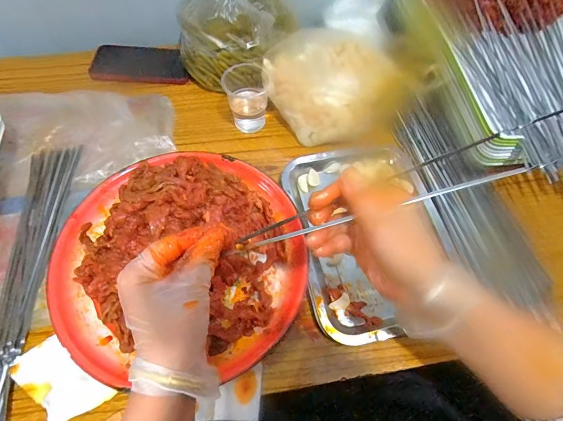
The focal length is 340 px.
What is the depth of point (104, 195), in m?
0.36
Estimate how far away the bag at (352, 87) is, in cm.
52.3
